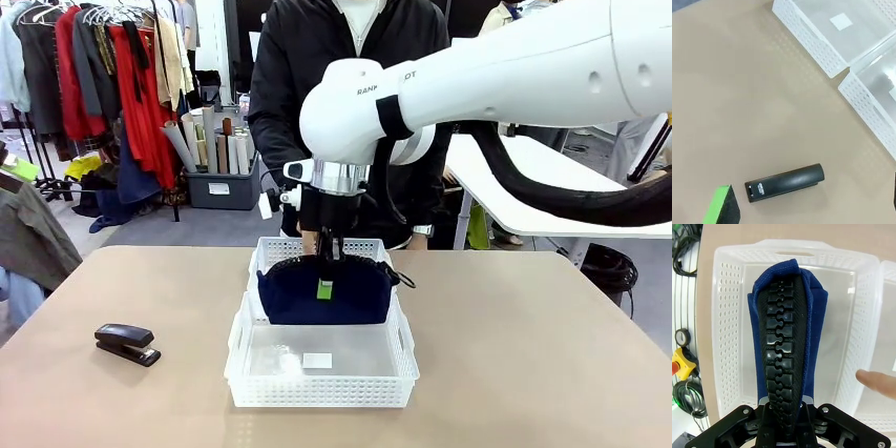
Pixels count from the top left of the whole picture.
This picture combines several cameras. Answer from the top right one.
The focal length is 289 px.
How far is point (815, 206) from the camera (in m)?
0.459
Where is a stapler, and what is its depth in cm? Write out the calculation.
Location: (784, 182)
Endpoints: (747, 192), (823, 172)
Span in pixels = sqrt((823 - 747)**2 + (192 - 172)**2) = 79 px
Actual span ~ 12.0 cm
Distance from the camera = focal length * actual span / span in pixels = 289 * 12.0 / 79 = 43.9 cm
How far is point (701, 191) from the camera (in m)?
0.414
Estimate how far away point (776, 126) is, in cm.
49.4
